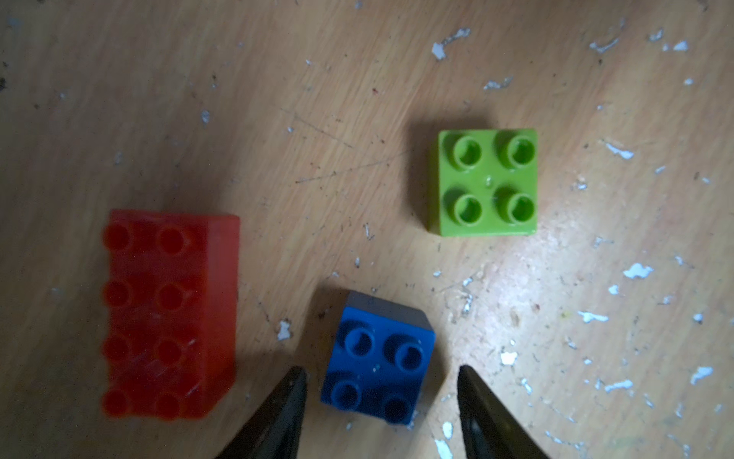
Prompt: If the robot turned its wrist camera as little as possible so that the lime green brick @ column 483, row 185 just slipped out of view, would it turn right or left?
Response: left

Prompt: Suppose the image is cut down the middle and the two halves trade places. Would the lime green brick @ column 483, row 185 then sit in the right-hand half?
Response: no

